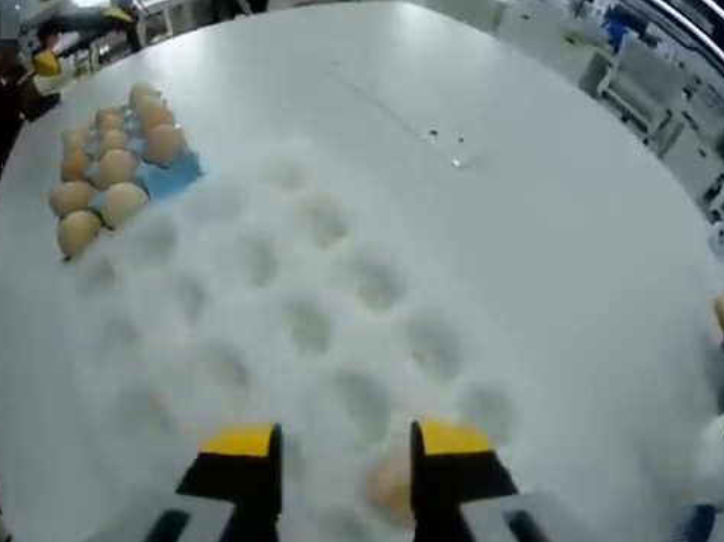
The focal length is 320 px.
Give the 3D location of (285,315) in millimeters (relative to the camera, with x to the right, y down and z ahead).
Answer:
(-41, 24, 168)

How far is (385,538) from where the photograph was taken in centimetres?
11.1

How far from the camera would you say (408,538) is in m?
0.11

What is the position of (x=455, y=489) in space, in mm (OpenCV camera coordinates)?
(24, 54, 63)

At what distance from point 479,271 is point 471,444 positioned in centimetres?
16.2

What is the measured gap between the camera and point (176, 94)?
0.34 metres

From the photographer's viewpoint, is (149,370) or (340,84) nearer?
(149,370)

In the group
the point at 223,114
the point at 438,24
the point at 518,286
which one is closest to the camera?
the point at 518,286

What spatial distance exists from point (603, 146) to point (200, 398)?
631mm

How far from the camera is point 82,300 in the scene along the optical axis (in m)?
0.16

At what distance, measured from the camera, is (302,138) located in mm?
290

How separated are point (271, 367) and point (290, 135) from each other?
0.23 meters

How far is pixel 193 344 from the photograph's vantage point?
0.16 meters

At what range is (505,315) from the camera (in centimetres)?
21.1

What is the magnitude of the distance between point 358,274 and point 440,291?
5.9 centimetres

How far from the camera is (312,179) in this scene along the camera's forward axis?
22.8 centimetres

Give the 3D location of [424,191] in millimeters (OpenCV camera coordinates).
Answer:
(55, -69, 267)

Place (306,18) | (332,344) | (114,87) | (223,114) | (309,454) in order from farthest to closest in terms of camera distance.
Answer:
1. (306,18)
2. (114,87)
3. (223,114)
4. (332,344)
5. (309,454)

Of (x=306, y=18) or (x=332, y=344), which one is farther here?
(x=306, y=18)

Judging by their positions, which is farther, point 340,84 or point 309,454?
point 340,84

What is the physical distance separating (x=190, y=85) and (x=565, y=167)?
52.6cm

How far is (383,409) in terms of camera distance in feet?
0.49

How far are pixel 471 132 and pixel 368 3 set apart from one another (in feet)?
2.50
